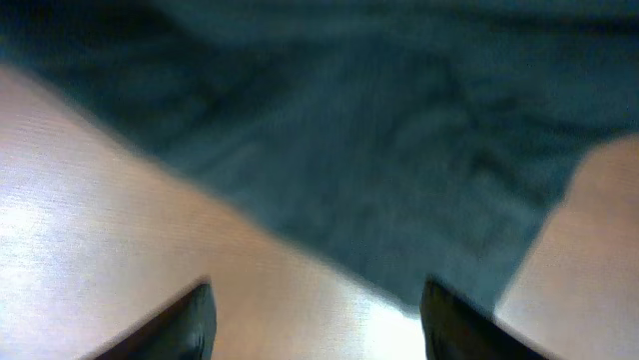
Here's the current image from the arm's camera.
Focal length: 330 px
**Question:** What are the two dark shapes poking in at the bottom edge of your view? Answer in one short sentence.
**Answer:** They are the tips of your gripper's fingers.

**Question:** Quick one: depth of the point located at x=379, y=150?
**Answer:** Somewhere near 161 mm.

**Question:** Say the depth of the spot at pixel x=476, y=180.
**Answer:** The camera is 173 mm from the spot at pixel x=476, y=180.

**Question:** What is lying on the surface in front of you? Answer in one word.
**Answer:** Cloth

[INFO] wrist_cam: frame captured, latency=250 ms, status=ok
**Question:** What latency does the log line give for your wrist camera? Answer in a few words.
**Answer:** 250 ms

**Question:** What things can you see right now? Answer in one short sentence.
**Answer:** I can see a dark blue-green cloth, a shiny brown surface and two black gripper fingertips.

